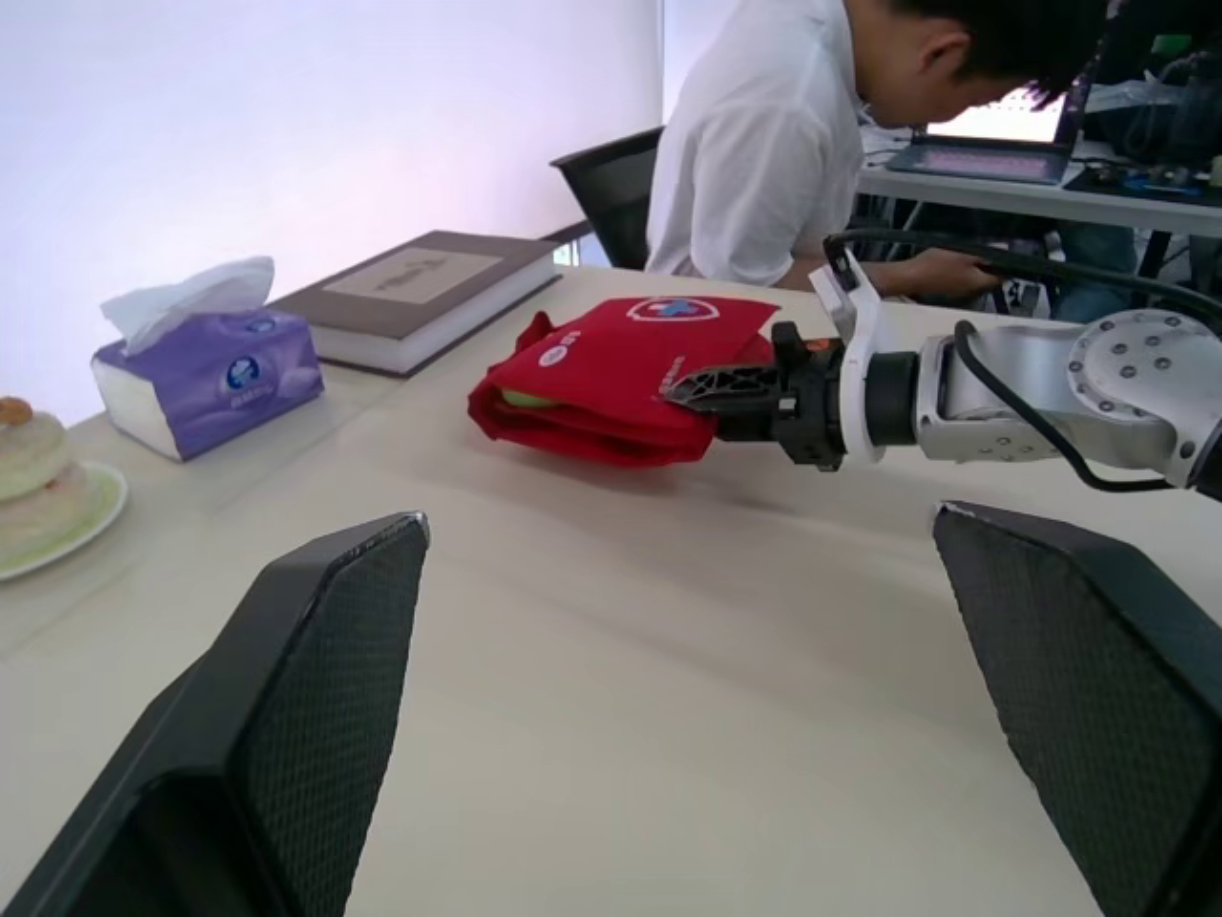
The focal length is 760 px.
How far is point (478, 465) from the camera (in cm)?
47.3
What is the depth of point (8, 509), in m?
0.39
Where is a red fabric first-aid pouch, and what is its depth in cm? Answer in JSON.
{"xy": [583, 383], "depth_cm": 43.0}
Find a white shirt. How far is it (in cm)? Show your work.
Position in the image: (760, 157)
Endpoints: (666, 126), (861, 151)
Size in the image = sqrt((861 - 666)**2 + (151 - 126)**2) = 197 px
Real size ~ 23.5 cm
Depth = focal length * real size / size in the image = 760 * 23.5 / 197 = 90.7 cm
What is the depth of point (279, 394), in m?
0.53
